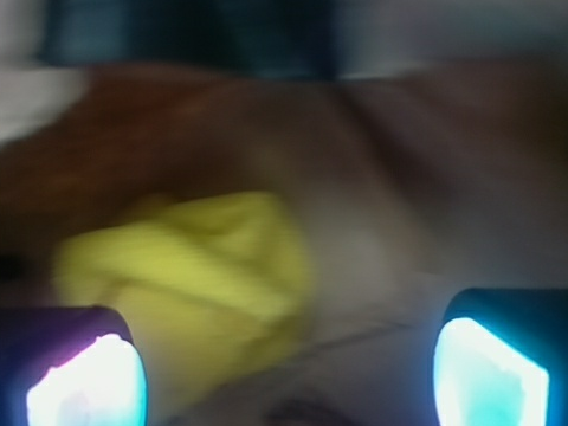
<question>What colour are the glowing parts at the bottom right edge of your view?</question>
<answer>Bright cyan-blue</answer>
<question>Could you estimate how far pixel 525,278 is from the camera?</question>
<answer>13 cm</answer>
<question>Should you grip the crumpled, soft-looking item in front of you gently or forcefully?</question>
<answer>Gently</answer>
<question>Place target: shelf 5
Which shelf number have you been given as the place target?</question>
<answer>The place target is shelf 5.</answer>
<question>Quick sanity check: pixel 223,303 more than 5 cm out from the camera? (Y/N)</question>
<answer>Y</answer>
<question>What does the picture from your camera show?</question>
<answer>A dim, blurry view shows a crumpled yellow cloth-like item on a brownish-grey surface, with two brightly glowing gripper fingers at the lower corners.</answer>
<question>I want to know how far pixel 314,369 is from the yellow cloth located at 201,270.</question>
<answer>6 cm</answer>
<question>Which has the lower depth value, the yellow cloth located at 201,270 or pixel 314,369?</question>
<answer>The yellow cloth located at 201,270</answer>
